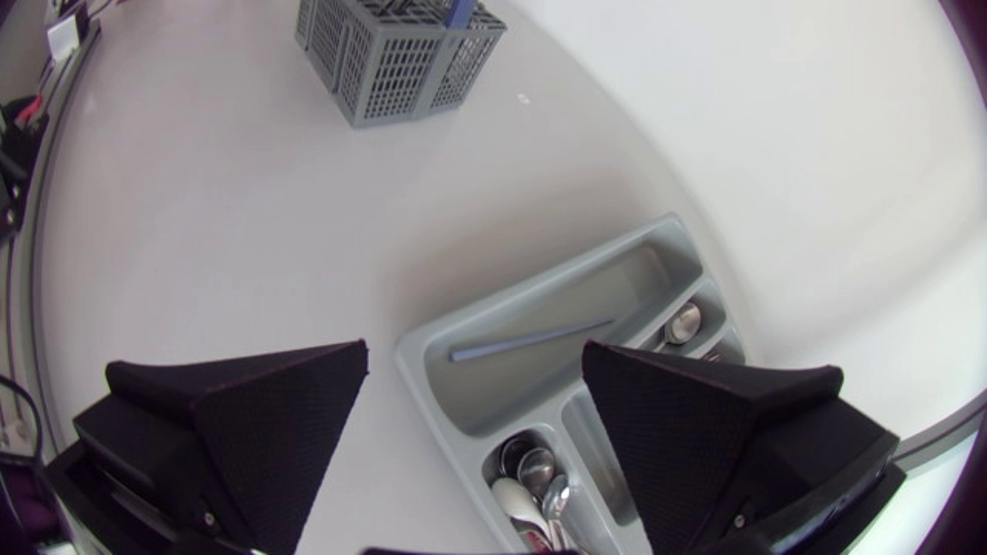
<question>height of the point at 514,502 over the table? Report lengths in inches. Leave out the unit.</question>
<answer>0.7</answer>
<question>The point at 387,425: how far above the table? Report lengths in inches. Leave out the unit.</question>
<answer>0.0</answer>
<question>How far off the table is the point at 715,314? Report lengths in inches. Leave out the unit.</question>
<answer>1.8</answer>
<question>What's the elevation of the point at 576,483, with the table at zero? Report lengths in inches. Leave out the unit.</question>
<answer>1.4</answer>
